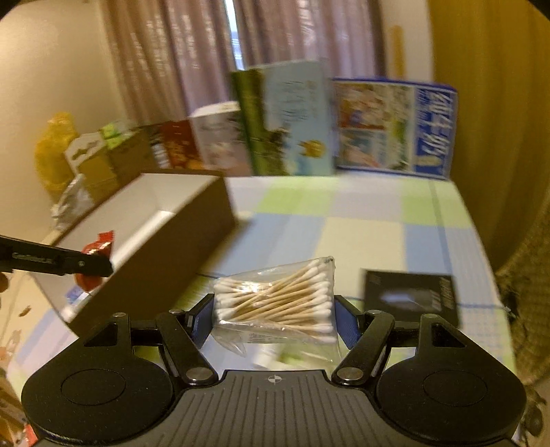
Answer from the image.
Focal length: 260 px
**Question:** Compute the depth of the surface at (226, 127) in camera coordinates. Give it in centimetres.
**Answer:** I'd estimate 55.9 centimetres.

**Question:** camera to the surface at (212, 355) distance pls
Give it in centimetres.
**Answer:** 29.3 centimetres.

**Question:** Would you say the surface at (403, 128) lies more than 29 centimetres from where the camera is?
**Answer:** Yes

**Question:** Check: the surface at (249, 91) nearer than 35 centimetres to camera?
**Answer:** No

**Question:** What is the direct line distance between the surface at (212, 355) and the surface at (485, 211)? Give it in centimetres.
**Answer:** Looks like 83.5 centimetres.

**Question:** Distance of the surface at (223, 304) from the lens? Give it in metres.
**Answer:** Depth: 0.127 metres.

